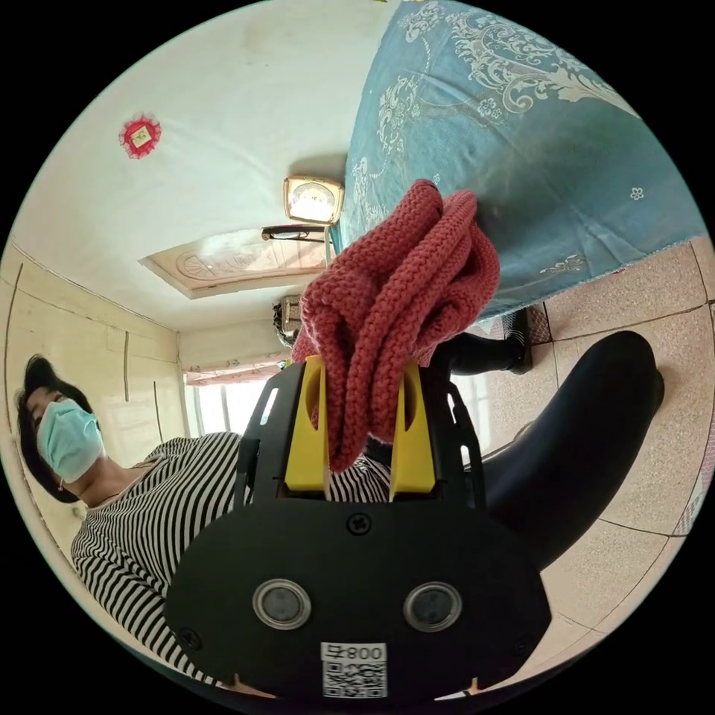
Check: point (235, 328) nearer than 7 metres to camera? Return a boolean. true
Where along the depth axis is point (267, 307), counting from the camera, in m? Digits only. 2.800
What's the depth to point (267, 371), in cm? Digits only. 309.5
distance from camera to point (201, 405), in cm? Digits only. 309.9
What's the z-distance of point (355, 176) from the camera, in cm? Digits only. 74.5
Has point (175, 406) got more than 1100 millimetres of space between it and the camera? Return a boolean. true
